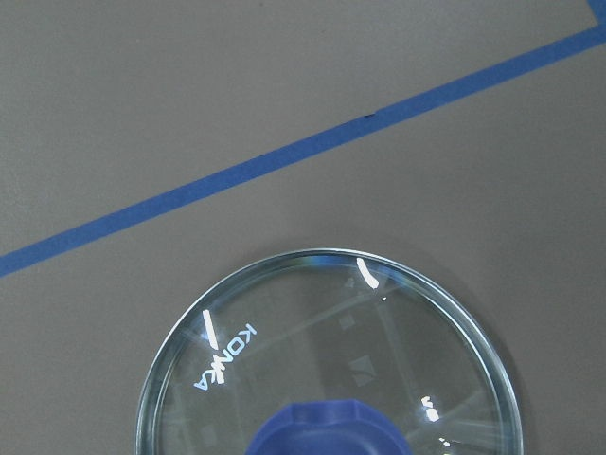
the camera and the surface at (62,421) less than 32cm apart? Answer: Yep
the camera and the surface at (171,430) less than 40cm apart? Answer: Yep
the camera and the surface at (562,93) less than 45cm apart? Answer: Yep
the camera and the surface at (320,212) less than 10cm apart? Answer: Nope
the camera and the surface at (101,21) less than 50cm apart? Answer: Yep
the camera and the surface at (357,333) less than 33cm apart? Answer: Yep
